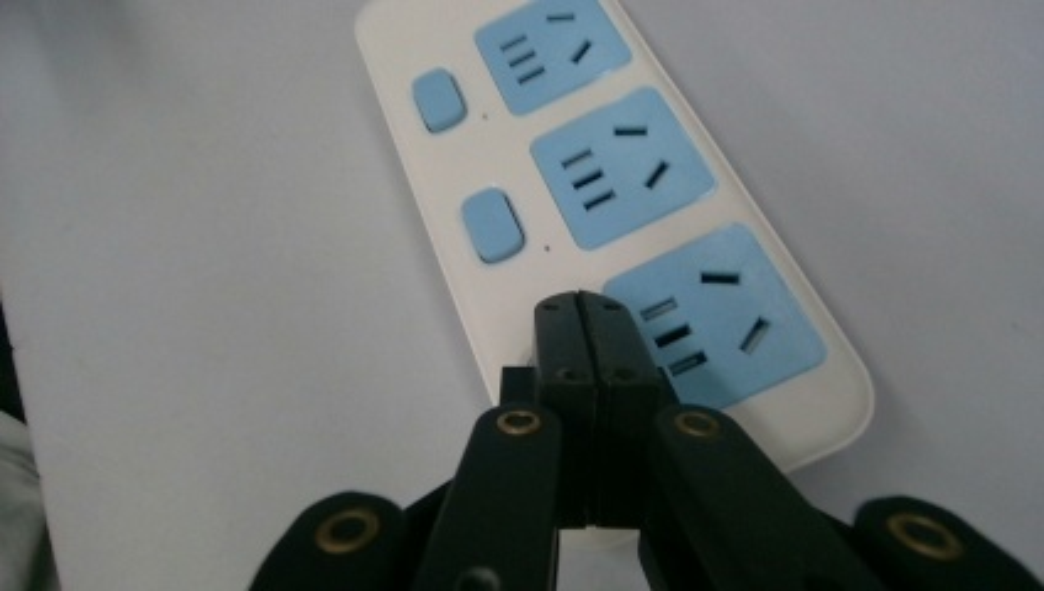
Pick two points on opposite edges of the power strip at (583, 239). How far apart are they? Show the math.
Physical span ≈ 7.0 cm
Opposite edges: (464, 319), (718, 150)
Span in pixels = sqrt((718 - 464)^2 + (319 - 150)^2) = 305 px
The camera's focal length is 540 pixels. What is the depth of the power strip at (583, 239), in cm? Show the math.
Depth = focal length * physical span / span in pixels = 540 * 7.0 / 305 = 12.4 cm
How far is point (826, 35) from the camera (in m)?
0.156
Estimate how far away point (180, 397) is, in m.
0.167
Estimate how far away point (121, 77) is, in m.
0.226
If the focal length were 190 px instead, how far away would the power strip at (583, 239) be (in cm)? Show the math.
Depth = focal length * physical span / span in pixels = 190 * 7.0 / 305 = 4.4 cm
